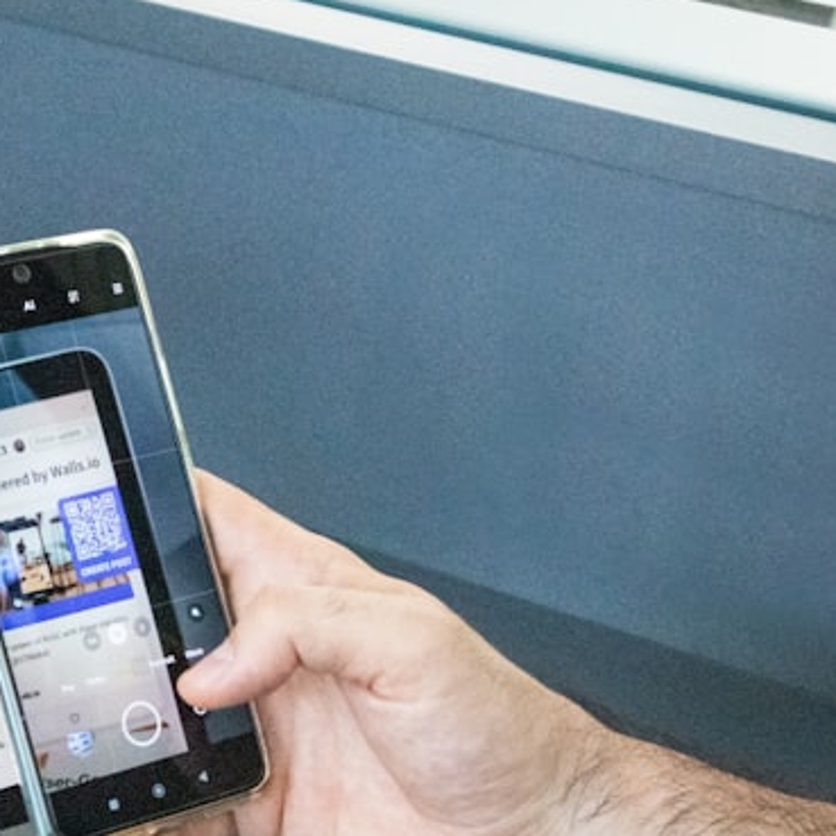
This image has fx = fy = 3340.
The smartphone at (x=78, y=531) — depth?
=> Close to 92.4 centimeters.
